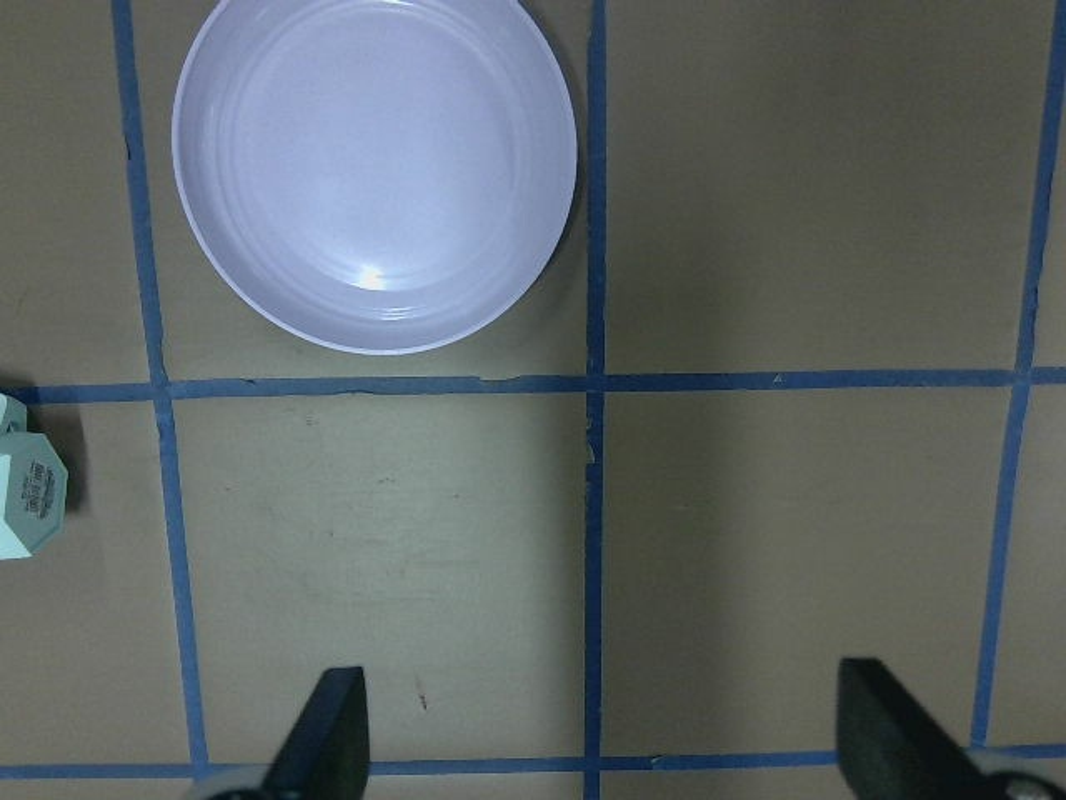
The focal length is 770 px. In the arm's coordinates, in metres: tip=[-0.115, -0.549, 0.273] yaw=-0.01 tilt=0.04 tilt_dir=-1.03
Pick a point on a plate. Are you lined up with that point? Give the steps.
Plate: pixel (375, 150)
Spot straight below the gripper: (552, 431)
Gap right in the image ≈ -0.091 m
Gap up in the image ≈ 0.154 m
Image right, in the arm's axes = (cos(yaw), sin(yaw)) = (cos(-0.01), sin(-0.01)) = (1.000, -0.010)
Image up, in the arm's axes = (-sin(yaw), cos(yaw)) = (0.010, 1.000)
Move = gap right × image right + gap up × image up = -0.091 × (1.000, -0.010) + 0.154 × (0.010, 1.000) = (-0.089, 0.155) m
New position = tip + move = (-0.115, -0.549) + (-0.089, 0.155) = (-0.204, -0.394) m
Distance to move = √((-0.089)² + 0.155²) = 0.179 m
Lined up (within 0.02 m)? 0.179 ≥ 0.02, so no
